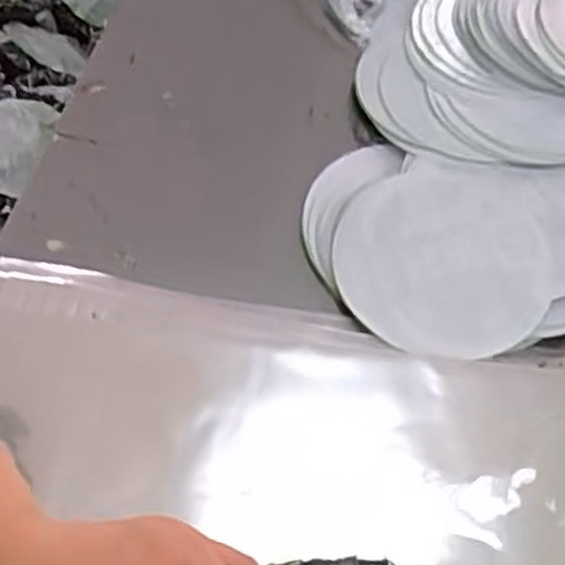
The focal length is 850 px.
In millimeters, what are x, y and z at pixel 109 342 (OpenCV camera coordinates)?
(-91, 31, 448)

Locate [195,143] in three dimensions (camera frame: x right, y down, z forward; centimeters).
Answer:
(-5.6, -9.0, 54.9)

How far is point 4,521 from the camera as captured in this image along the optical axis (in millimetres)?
338

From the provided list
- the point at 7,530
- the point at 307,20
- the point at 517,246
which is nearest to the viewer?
the point at 7,530

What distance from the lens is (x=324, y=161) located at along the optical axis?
21.12 inches

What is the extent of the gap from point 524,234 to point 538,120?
0.282 feet

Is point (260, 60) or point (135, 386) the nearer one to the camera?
point (135, 386)

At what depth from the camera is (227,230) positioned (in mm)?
500

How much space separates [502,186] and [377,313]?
4.56 inches

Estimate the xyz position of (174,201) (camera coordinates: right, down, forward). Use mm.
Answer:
(-65, -49, 514)

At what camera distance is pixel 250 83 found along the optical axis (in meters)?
0.570

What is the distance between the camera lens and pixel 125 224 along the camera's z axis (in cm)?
49.8

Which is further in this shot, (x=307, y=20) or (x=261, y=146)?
(x=307, y=20)

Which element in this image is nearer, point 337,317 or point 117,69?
point 337,317

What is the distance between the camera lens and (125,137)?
0.541 meters

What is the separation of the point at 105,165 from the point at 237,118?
9.1 centimetres

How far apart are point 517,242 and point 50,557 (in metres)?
0.299

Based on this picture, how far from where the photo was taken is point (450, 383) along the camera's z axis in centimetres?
43.9

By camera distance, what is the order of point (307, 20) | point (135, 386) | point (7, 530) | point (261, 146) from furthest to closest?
1. point (307, 20)
2. point (261, 146)
3. point (135, 386)
4. point (7, 530)

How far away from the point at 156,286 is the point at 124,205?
2.50 inches

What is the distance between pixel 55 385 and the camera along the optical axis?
436mm

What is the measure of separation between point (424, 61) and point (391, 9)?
2.37 inches

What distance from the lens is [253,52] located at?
58.5 cm
